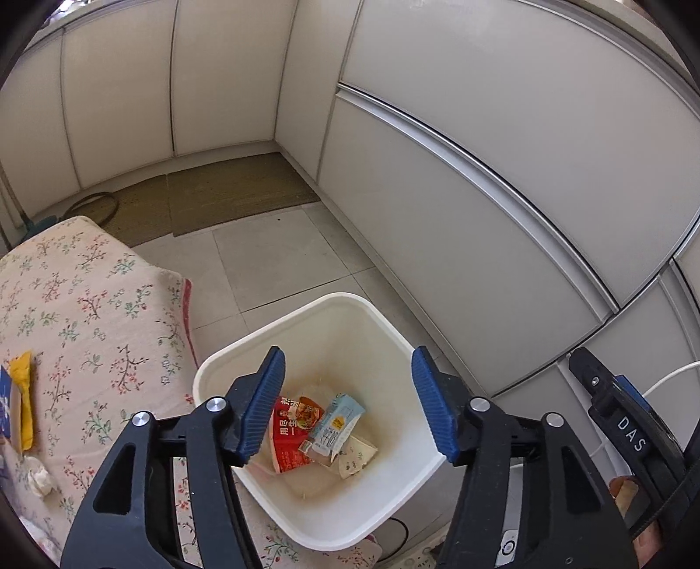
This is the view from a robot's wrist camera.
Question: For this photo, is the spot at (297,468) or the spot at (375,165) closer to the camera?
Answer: the spot at (297,468)

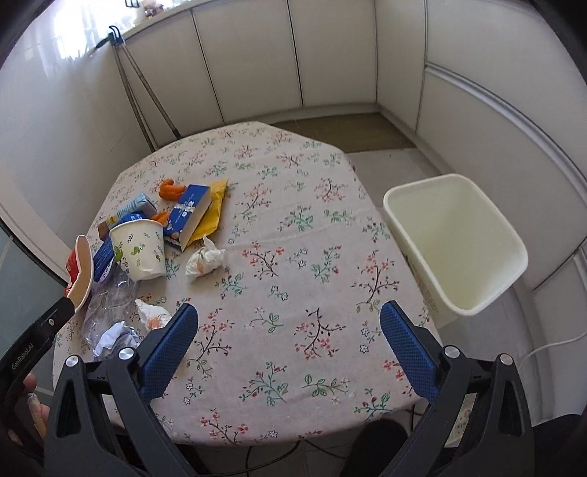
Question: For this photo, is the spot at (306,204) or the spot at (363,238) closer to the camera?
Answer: the spot at (363,238)

